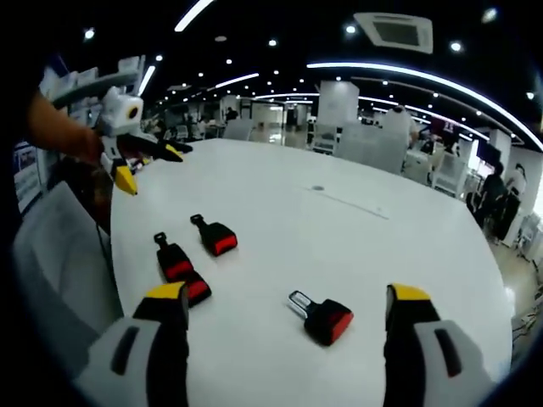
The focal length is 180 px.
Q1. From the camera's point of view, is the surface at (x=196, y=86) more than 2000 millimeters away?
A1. Yes.

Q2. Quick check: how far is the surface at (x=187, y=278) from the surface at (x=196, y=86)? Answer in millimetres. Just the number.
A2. 6894

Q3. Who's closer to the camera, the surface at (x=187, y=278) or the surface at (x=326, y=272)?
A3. surface at (x=187, y=278)

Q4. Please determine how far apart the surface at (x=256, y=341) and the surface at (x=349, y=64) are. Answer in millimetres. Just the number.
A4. 4777

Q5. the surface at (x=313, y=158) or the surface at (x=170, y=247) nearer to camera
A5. surface at (x=170, y=247)

